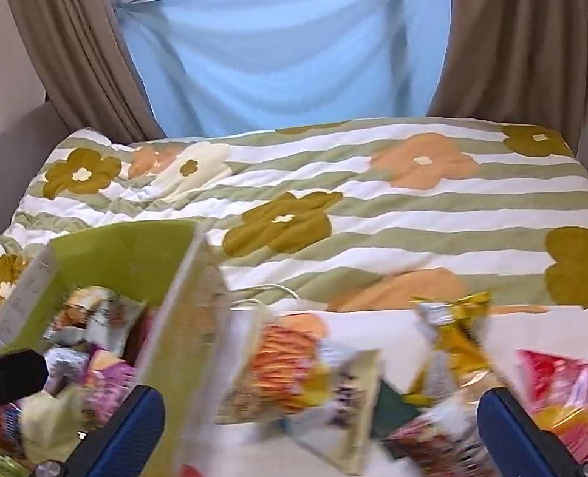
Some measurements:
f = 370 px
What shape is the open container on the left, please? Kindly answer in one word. Rectangular
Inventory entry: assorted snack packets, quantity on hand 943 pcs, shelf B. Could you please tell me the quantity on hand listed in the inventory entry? 943 pcs
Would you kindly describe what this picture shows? A robot's gripper with two blue fingers is over a pale surface scattered with shiny, colourful packets, beside an open green box holding more of them, with a patterned bed cover and curtains behind.
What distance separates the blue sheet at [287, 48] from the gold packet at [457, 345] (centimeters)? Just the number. 137.8
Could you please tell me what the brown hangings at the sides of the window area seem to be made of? Fabric
